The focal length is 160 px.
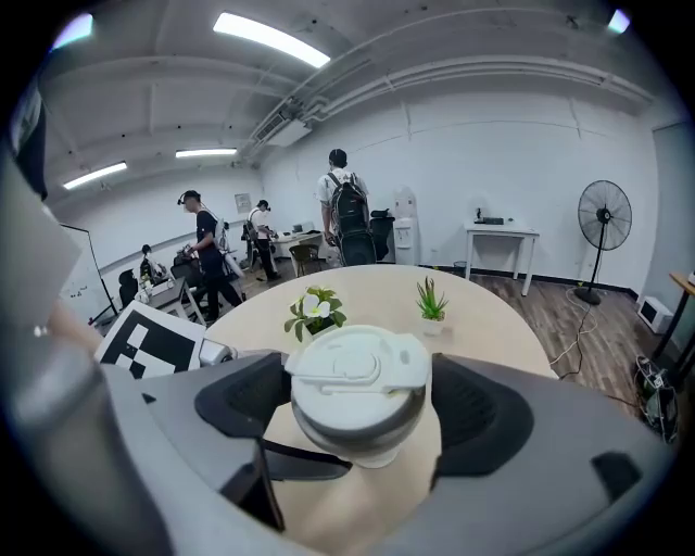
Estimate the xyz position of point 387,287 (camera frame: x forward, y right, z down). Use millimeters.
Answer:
(600, 134, 44)

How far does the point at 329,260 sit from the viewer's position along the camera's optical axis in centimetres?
333.7

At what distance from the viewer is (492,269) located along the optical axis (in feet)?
6.35

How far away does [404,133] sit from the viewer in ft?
6.30

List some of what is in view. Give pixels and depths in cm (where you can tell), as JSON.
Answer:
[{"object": "fan", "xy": [605, 217]}, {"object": "white lid", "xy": [358, 375], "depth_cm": 8.1}]

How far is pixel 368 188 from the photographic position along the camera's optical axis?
8.420ft

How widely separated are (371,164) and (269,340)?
2861mm

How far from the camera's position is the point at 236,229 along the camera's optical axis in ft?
12.03

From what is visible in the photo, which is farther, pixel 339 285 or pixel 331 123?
pixel 331 123

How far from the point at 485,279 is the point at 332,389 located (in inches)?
102.87

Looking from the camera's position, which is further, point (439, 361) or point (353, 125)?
point (353, 125)

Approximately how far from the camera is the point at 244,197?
12.928ft

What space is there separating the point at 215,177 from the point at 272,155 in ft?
5.27

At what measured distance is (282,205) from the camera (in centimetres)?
393.2

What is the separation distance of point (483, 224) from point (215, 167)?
19.147 feet

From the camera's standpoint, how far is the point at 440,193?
2024 millimetres

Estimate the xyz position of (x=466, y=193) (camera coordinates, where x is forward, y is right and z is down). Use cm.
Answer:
(183.0, 156.7, -111.0)

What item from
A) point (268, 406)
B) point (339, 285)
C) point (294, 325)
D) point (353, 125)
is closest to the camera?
point (268, 406)
